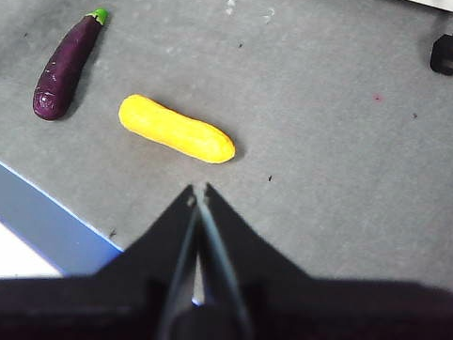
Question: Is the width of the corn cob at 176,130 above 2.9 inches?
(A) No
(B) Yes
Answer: A

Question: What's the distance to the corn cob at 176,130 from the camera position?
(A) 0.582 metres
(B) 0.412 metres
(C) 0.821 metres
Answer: B

